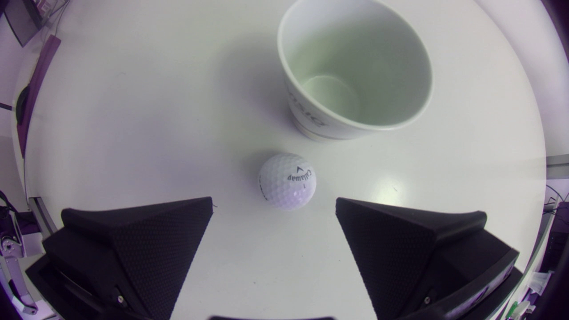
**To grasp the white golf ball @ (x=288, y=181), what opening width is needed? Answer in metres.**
Probably around 0.040 metres.

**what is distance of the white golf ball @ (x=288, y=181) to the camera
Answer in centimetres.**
I'd estimate 13.1 centimetres.

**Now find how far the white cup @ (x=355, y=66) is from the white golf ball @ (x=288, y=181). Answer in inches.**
About 4.0 inches apart.

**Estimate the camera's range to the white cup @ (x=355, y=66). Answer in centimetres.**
Approximately 14.2 centimetres.

